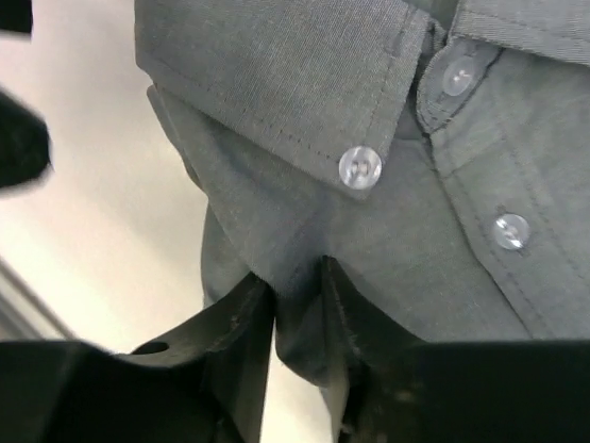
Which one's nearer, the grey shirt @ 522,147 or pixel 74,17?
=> the grey shirt @ 522,147
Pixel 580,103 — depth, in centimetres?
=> 13.3 cm
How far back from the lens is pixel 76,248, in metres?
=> 0.229 m
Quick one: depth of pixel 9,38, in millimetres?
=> 209 mm
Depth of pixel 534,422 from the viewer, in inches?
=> 1.2 in
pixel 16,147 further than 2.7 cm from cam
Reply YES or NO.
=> YES
